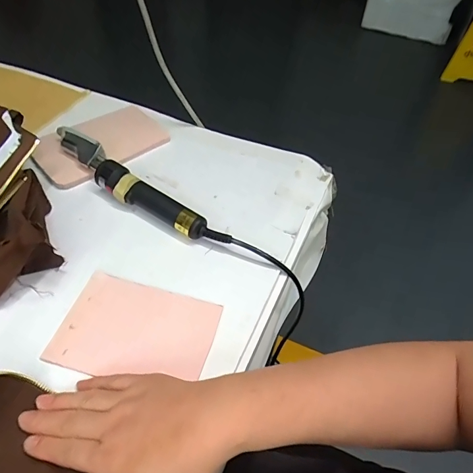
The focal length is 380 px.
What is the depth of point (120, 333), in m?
0.381
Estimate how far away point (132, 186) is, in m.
0.474
